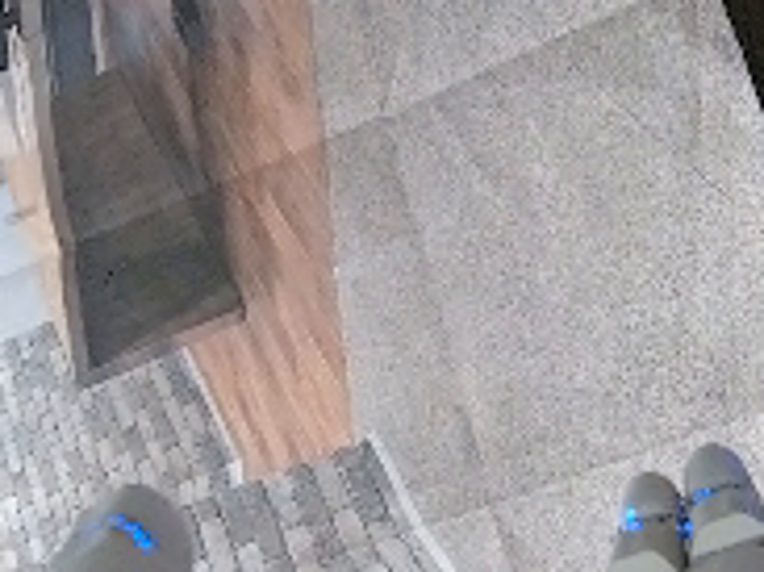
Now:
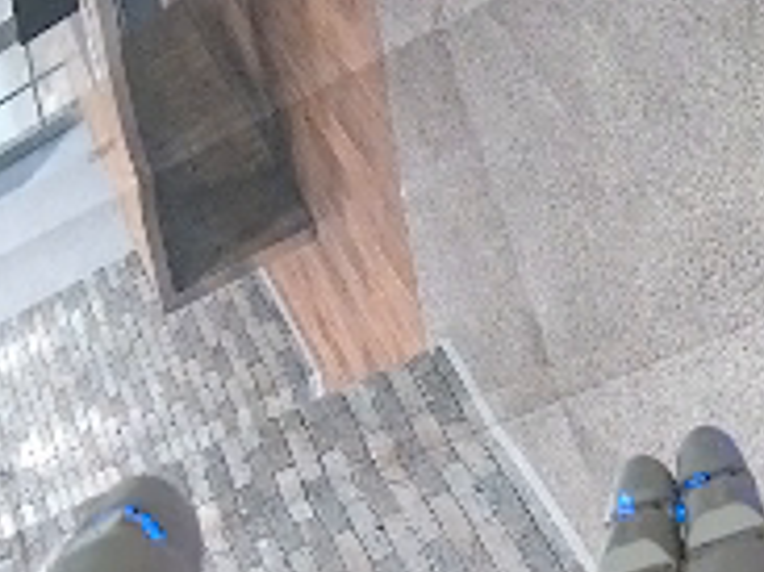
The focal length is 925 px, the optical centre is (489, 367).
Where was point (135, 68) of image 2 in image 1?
[65, 133]
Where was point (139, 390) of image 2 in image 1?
[45, 468]
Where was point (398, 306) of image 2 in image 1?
[326, 397]
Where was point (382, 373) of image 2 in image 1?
[305, 465]
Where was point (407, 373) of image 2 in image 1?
[331, 467]
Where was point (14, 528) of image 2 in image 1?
out of view
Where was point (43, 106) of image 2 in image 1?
out of view
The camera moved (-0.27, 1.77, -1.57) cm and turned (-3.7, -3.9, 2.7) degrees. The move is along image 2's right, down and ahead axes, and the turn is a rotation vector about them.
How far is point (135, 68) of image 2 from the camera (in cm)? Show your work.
Same point in image 1: (65, 133)
Lens distortion: small, but non-square pixels can throw off triangulation
Depth by eye ≈ 61.5 cm
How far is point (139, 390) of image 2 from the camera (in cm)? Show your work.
Same point in image 1: (45, 468)
Lens distortion: small, but non-square pixels can throw off triangulation
Depth by eye ≈ 60.9 cm
